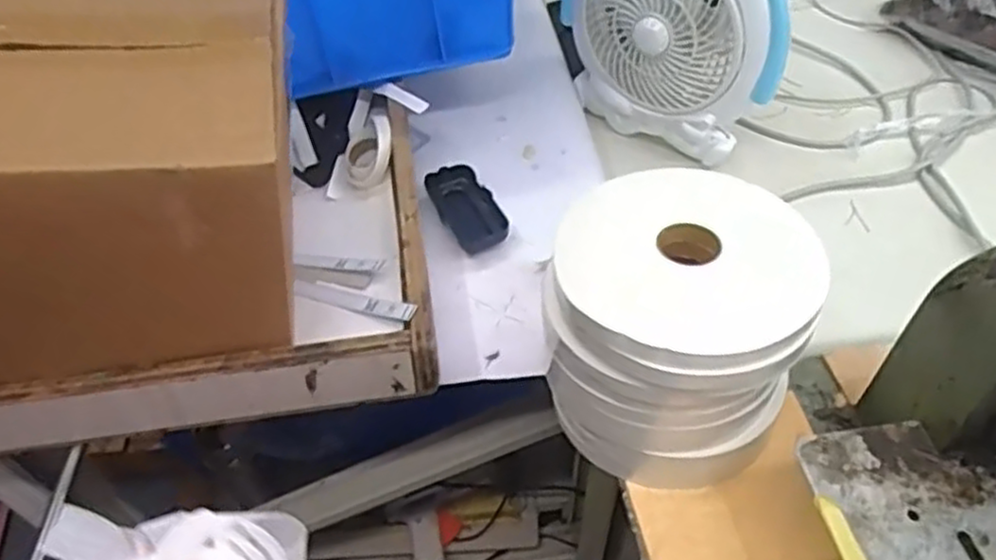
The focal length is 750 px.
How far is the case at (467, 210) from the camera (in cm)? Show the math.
Edge pixels: (441, 166), (492, 248)
Physical size ≈ 9.2 cm
Size in pixels = √((492 - 441)² + (248 - 166)²) = 97 px
Depth = focal length × physical size / size in pixels = 750 × 9.2 / 97 = 71.1 cm
